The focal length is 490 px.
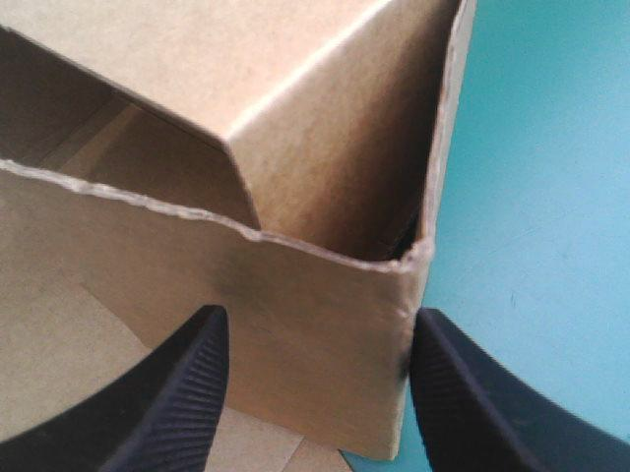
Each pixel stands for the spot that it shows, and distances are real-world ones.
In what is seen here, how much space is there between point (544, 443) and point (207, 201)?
0.910 feet

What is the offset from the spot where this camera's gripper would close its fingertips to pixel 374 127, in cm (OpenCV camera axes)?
(1.7, -5.8, 2.4)

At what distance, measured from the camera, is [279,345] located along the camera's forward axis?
14.0cm

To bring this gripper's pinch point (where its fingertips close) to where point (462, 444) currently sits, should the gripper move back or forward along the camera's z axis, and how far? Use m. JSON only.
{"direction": "back", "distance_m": 0.036}

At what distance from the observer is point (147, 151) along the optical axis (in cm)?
35.4

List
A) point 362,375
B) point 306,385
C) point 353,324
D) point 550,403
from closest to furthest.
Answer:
point 550,403
point 353,324
point 362,375
point 306,385

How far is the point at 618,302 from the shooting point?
0.805 feet

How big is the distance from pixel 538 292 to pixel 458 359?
0.184 meters

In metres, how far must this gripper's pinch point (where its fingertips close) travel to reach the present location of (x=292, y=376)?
0.045

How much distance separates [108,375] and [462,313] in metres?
0.196

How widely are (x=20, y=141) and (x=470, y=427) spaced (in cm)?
36.5

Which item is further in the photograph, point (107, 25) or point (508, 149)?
point (508, 149)

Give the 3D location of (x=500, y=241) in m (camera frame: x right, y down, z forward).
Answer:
(0.103, 0.015, 0.269)

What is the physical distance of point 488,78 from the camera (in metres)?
0.322

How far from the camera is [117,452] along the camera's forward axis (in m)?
0.062

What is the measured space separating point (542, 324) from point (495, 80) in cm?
16.2

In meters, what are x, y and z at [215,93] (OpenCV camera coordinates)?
(-0.018, -0.022, 0.089)

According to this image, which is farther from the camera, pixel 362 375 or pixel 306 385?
pixel 306 385

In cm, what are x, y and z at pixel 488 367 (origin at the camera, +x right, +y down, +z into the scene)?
(3.2, 2.8, 9.0)

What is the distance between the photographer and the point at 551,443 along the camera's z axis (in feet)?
0.219

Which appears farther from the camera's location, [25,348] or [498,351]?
[25,348]

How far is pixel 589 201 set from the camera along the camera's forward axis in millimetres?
272

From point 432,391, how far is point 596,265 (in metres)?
0.196

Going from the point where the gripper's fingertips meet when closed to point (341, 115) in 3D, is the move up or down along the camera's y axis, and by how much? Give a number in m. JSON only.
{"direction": "up", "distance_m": 0.056}

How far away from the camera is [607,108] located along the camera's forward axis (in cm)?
29.8

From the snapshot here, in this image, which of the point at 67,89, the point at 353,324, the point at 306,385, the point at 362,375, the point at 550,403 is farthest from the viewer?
the point at 67,89

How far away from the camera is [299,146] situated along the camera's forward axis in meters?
0.106
